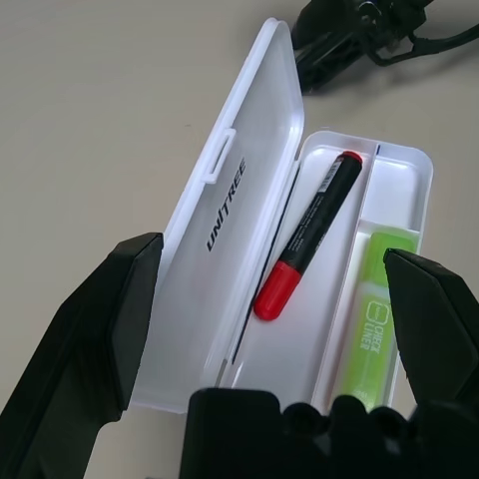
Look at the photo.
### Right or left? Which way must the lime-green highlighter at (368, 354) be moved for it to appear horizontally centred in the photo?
Left

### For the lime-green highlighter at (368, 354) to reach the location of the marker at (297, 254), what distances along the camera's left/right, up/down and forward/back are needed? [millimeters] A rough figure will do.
34 millimeters left, 52 millimeters up, 26 millimeters forward

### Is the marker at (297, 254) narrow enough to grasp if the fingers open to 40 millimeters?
Yes

